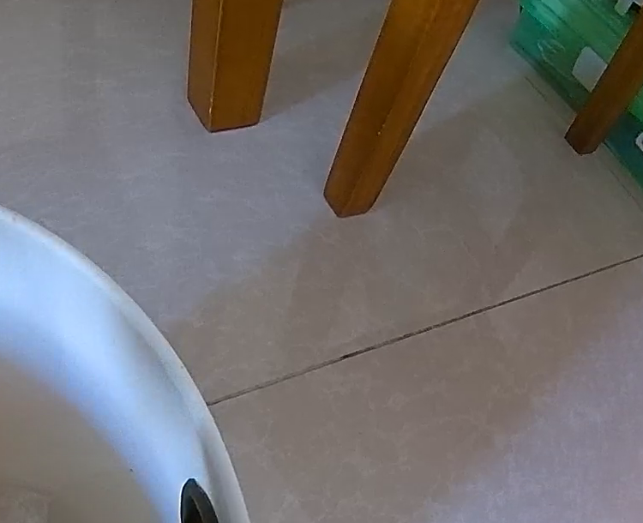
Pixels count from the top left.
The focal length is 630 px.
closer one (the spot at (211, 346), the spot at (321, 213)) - the spot at (211, 346)
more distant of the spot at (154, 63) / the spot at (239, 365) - the spot at (154, 63)
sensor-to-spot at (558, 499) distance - 46.5 centimeters
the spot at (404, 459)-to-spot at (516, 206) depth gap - 20.8 centimeters
